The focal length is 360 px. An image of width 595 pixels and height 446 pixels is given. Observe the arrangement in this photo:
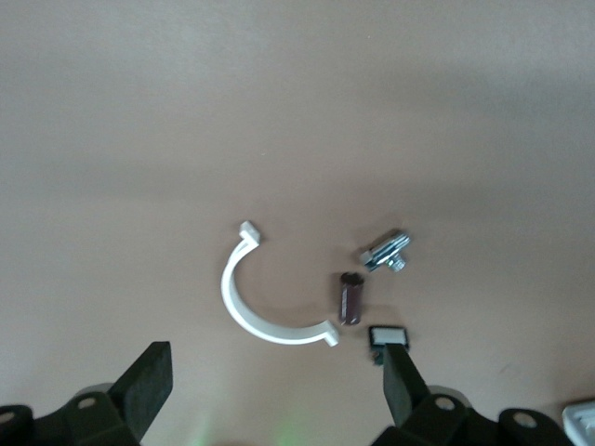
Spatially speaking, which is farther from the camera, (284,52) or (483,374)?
(483,374)

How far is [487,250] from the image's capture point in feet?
1.391

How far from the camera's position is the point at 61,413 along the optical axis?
0.102 metres

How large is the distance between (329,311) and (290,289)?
61mm

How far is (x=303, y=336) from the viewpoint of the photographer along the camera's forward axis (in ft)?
1.557

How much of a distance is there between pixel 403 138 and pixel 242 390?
1.426 feet

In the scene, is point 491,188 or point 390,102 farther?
point 491,188

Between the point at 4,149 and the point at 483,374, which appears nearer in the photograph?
the point at 4,149

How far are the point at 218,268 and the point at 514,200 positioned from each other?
356mm

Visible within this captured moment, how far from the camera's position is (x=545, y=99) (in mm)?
351

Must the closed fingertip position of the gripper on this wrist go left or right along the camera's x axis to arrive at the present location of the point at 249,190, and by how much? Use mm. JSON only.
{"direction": "left", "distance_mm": 48}

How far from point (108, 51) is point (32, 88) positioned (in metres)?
0.098

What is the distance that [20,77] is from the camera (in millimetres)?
373

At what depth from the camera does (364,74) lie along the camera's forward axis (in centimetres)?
35.2

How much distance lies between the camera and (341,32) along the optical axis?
337mm

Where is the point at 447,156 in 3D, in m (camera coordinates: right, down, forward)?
(0.156, -0.075, 0.380)

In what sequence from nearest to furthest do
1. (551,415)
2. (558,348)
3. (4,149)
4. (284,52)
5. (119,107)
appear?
(284,52) → (119,107) → (4,149) → (558,348) → (551,415)

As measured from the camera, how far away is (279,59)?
1.150 feet

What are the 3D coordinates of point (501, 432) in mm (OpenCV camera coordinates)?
(55, 56, 98)

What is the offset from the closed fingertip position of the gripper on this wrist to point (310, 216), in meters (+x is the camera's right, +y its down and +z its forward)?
(0.023, -0.075, 0.255)

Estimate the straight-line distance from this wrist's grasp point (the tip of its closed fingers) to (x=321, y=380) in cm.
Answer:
40.5

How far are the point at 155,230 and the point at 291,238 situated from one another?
0.548ft

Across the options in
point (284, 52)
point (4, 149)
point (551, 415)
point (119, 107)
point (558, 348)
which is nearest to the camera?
point (284, 52)

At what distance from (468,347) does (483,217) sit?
0.194m

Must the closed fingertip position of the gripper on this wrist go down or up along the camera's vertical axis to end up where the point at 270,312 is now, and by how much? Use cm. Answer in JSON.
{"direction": "down", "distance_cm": 5.3}

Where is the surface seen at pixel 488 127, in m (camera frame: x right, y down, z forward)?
(0.192, -0.101, 0.365)

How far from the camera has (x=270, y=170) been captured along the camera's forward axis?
1.310 ft
